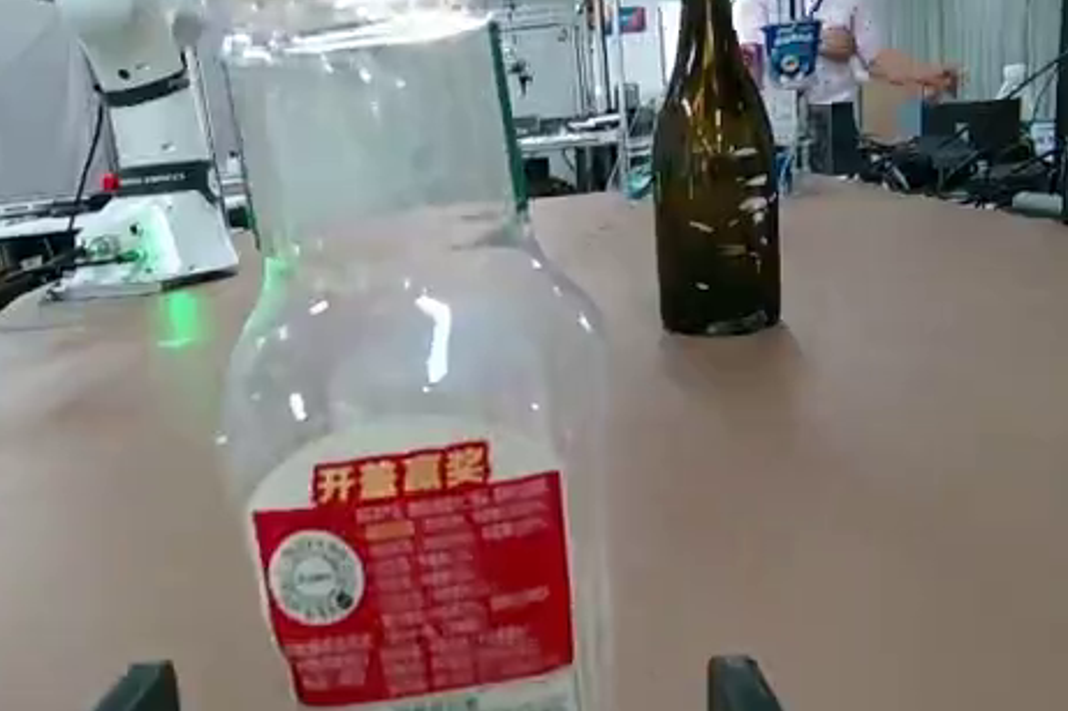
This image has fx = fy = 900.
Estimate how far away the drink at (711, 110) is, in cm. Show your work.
Physical size ≈ 6.9 cm
Edges: (662, 113), (766, 108)
Size in pixels = √((766 - 662)² + (113 - 108)²) = 104 px
Distance = focal length × physical size / size in pixels = 900 × 6.9 / 104 = 59.7 cm
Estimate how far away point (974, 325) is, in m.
0.581
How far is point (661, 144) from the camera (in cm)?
62.3
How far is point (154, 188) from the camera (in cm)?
109.4
